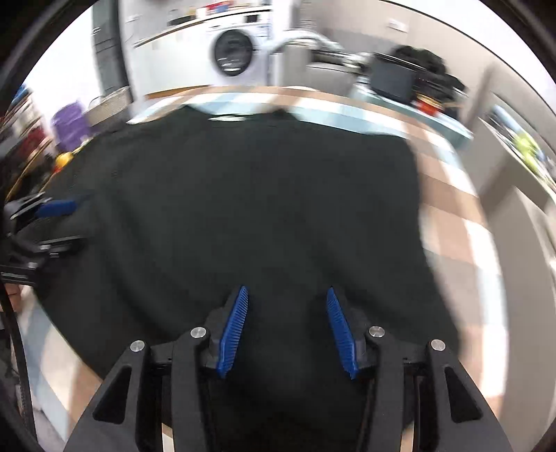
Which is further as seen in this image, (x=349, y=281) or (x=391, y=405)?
(x=349, y=281)

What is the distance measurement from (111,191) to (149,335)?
0.546ft

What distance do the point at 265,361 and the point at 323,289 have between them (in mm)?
58

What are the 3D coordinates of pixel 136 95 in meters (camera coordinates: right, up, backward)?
(-2.091, 2.007, -1.900)

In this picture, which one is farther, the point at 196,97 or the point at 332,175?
the point at 196,97

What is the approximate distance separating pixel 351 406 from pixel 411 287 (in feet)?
0.309

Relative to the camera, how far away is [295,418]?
0.091m

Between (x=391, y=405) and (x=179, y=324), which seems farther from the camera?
(x=179, y=324)

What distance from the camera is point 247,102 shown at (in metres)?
0.352

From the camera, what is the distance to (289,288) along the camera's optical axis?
5.30 inches

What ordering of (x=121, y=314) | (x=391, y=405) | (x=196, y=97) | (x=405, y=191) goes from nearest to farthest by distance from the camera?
(x=391, y=405)
(x=121, y=314)
(x=405, y=191)
(x=196, y=97)

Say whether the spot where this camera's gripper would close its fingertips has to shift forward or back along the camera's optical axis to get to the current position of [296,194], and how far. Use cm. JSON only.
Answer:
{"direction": "forward", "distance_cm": 4.6}

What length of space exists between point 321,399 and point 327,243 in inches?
4.11

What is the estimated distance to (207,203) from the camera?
16.7 centimetres

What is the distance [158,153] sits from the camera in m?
0.211

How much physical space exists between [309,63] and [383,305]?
184.9cm

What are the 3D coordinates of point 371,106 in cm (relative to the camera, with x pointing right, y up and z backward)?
(18.9, 29.4, -38.1)

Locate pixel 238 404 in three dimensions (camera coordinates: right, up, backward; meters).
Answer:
(-0.028, -0.096, -0.094)

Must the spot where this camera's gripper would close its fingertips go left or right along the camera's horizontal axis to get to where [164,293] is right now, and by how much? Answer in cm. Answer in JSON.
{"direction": "left", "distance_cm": 8.3}

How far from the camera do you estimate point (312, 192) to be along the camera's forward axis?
7.01 inches

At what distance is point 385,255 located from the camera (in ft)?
0.491

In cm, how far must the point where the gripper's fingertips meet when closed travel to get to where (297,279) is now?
1.5

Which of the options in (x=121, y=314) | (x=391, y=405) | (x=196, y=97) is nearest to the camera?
(x=391, y=405)

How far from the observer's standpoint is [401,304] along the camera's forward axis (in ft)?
0.419

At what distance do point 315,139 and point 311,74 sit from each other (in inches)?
61.94

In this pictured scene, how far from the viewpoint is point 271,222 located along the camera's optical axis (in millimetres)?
159

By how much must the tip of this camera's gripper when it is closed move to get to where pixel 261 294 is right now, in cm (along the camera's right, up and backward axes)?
(-1.7, 0.1, -0.2)
